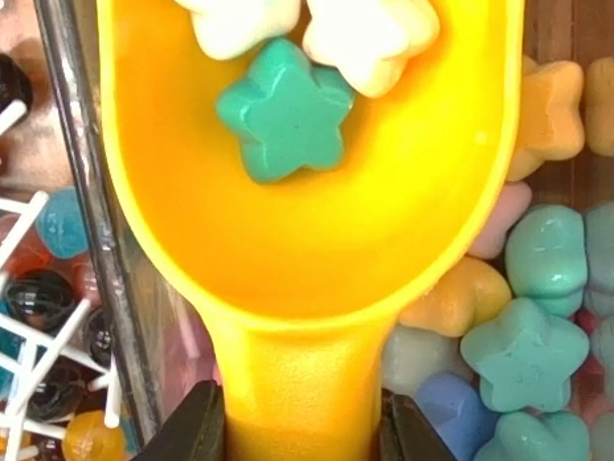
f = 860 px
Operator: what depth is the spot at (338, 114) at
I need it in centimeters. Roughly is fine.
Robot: 11 cm
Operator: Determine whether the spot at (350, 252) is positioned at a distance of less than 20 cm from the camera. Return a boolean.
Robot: true
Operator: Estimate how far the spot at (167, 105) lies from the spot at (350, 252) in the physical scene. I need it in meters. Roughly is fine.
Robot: 0.03 m
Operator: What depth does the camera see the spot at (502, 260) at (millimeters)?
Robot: 187 mm
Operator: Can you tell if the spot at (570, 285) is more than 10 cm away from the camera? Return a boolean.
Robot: true
